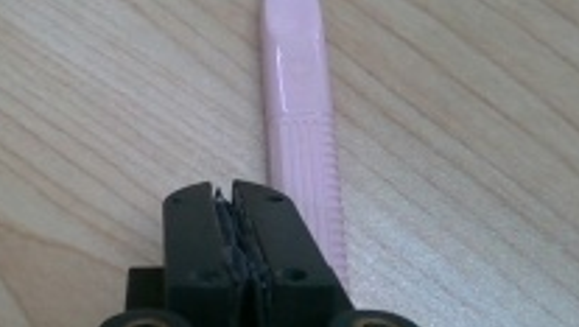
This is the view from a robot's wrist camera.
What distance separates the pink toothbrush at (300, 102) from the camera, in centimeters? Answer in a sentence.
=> The distance between the lens and the pink toothbrush at (300, 102) is 12.7 centimeters.
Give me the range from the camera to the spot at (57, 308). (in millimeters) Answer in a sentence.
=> Relative to the camera, the spot at (57, 308) sits at a depth of 108 millimeters.
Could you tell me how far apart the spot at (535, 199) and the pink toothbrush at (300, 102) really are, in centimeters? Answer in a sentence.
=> Measured in 3D, the distance from the spot at (535, 199) to the pink toothbrush at (300, 102) is 4.7 centimeters.
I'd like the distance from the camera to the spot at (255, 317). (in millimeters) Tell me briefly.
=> The spot at (255, 317) is at a depth of 75 millimeters.
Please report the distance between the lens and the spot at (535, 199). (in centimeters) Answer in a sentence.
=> The spot at (535, 199) lies at roughly 12.4 centimeters from the camera.
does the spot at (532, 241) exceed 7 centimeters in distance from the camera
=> Yes
